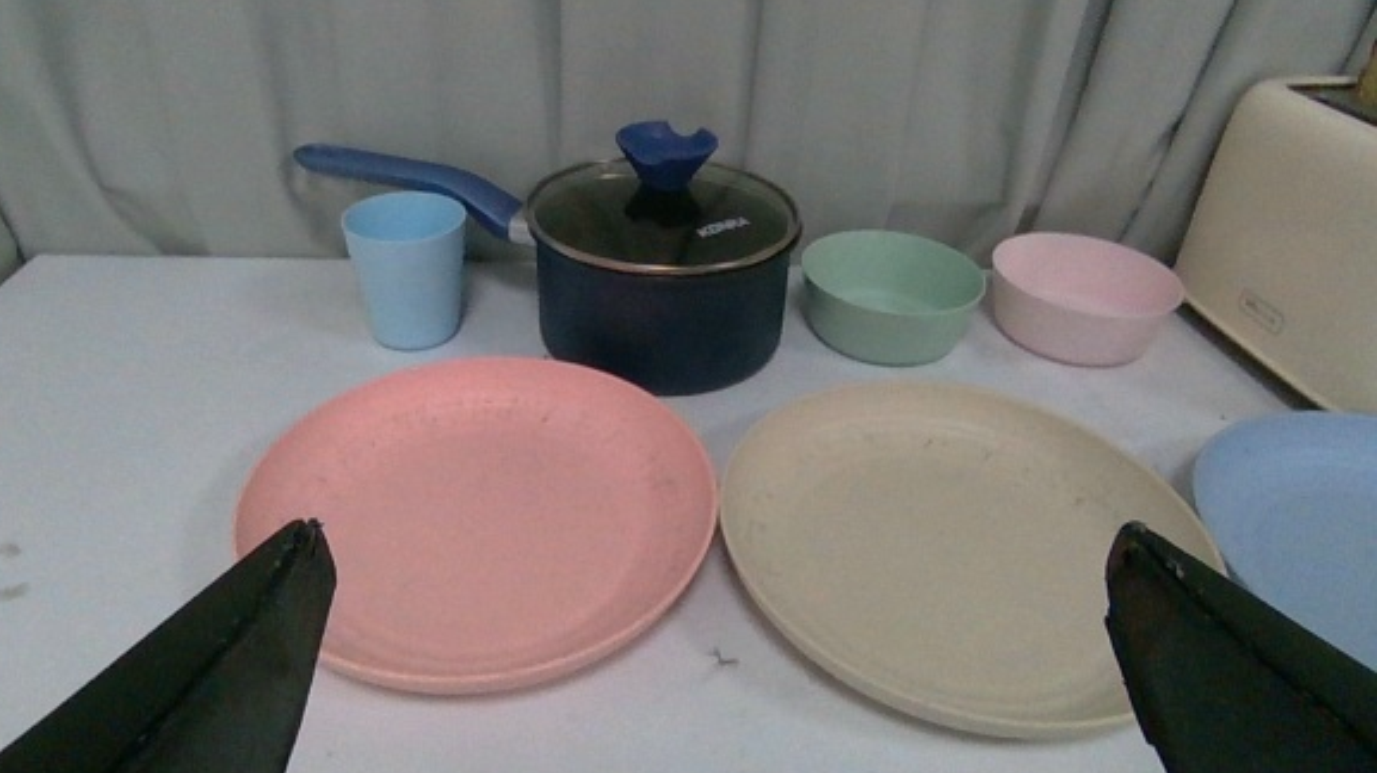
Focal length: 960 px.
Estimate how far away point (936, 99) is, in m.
0.646
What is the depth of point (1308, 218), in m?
0.568
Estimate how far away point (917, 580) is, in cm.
43.9
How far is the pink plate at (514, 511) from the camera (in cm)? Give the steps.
Actual size ≈ 22.1 cm
Edge pixels: (237, 526), (714, 526)
Size in pixels = 714 − 237 = 477 px
Depth = focal length × actual size / size in pixels = 960 × 22.1 / 477 = 44.5 cm
